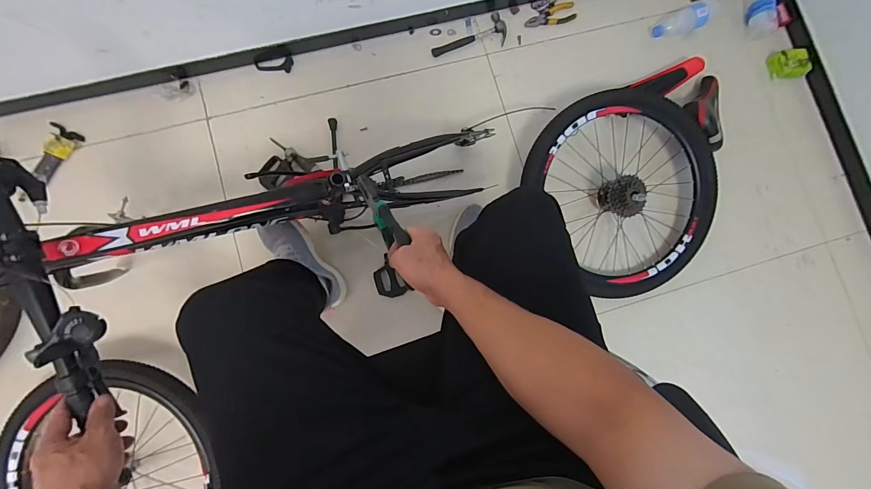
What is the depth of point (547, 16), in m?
1.091
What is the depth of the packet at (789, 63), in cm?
112.1
